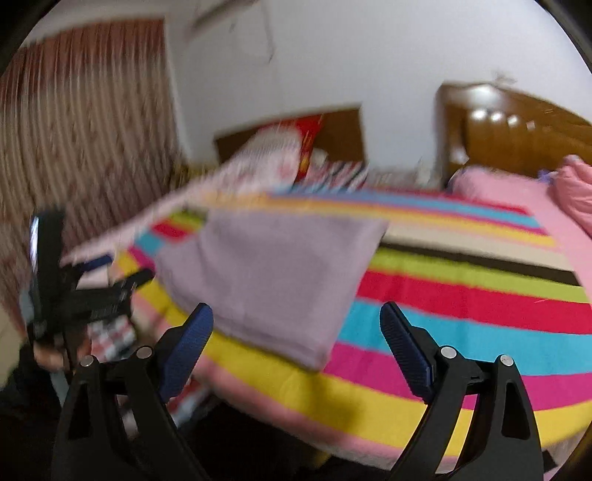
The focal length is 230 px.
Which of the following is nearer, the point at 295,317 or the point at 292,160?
the point at 295,317

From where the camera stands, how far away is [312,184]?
134.4 cm

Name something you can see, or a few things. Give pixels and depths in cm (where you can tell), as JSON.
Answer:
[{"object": "pants", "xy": [266, 273], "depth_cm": 26.7}, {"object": "patterned curtain", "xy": [85, 140]}]

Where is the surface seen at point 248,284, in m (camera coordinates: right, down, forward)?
(-0.057, 0.045, 0.257)

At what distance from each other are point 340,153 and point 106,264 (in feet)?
5.503

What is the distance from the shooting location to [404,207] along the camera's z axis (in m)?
0.466

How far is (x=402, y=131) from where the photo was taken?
134.9 centimetres

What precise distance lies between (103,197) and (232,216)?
201.7cm

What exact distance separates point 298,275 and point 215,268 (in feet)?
0.385

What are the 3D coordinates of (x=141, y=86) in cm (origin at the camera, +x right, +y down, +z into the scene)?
(-162.0, -164.2, 149.9)

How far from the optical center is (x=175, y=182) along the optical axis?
2051 mm

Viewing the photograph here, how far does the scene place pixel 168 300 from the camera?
31.7 centimetres

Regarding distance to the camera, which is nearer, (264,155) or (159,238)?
(159,238)

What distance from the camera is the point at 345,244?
0.289 metres

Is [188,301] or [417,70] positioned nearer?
[188,301]

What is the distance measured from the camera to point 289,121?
1.574 metres

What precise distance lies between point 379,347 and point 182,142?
279.0 centimetres

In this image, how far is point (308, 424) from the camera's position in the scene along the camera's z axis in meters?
0.148
